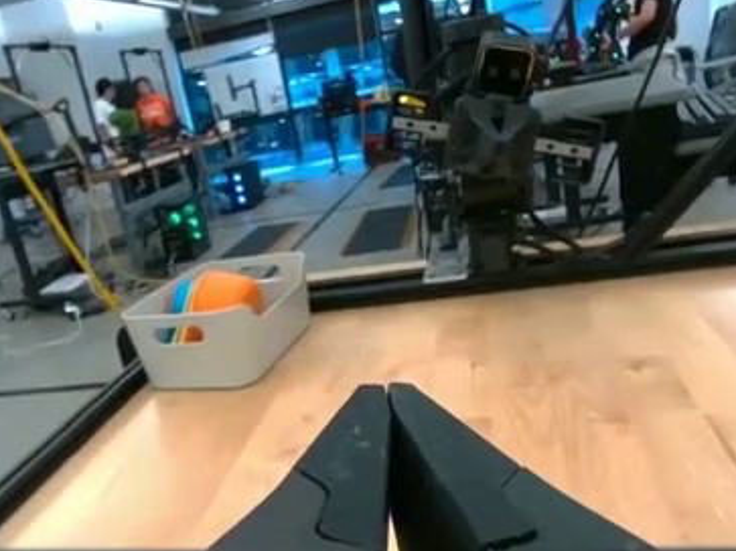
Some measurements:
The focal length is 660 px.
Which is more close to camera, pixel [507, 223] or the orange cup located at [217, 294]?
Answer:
Pretty sure it's the orange cup located at [217, 294].
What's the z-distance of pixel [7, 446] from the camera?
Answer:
Maybe 251.3 cm.
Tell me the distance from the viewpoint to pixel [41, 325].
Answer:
Its depth is about 410.6 cm.
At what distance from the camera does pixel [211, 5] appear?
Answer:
About 545.4 cm from the camera.
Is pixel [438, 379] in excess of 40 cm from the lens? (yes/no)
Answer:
yes
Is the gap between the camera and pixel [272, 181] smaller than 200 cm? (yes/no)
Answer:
no
